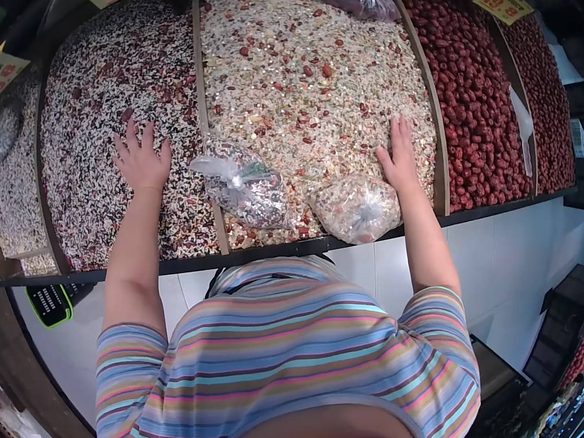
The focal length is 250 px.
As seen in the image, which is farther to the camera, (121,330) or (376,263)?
(376,263)

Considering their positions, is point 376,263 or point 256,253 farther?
point 376,263

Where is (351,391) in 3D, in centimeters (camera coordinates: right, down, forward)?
(5.2, 14.2, 16.1)

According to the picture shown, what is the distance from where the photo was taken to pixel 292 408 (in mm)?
149

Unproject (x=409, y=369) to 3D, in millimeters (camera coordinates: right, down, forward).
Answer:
(116, 142, 182)

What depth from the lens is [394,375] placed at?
17.6 cm

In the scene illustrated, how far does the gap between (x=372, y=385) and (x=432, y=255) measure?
0.918 ft

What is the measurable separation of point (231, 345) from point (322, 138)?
360mm

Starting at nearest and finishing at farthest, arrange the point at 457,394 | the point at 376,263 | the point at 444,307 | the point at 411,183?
the point at 457,394 → the point at 444,307 → the point at 411,183 → the point at 376,263

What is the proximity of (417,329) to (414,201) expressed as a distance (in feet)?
0.787

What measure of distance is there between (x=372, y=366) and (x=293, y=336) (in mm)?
85

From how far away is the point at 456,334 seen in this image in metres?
0.225

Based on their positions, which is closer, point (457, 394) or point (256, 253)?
point (457, 394)

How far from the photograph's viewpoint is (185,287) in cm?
130.1

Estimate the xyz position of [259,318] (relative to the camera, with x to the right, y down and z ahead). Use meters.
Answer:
(-0.033, 0.106, 0.244)

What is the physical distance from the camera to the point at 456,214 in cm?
50.5

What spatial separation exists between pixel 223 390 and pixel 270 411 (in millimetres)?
46

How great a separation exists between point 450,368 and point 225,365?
0.736ft

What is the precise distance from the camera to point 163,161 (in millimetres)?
407

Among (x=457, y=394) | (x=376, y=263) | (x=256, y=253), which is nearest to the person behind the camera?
(x=457, y=394)

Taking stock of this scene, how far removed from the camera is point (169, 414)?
13.6 cm

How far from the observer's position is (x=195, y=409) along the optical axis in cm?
14.4

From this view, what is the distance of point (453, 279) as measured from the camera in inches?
13.70
